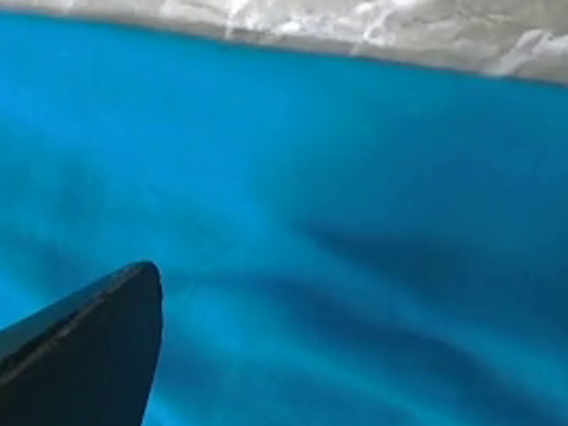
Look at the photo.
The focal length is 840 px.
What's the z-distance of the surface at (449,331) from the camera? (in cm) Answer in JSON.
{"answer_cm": 16.4}
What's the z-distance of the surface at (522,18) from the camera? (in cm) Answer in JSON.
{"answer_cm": 13.5}
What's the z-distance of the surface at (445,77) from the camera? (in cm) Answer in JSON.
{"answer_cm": 14.5}
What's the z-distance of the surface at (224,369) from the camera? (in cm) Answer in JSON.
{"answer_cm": 19.7}
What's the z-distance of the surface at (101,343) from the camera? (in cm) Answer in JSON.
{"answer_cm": 12.5}
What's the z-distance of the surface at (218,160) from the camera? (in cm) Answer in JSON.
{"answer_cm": 17.5}
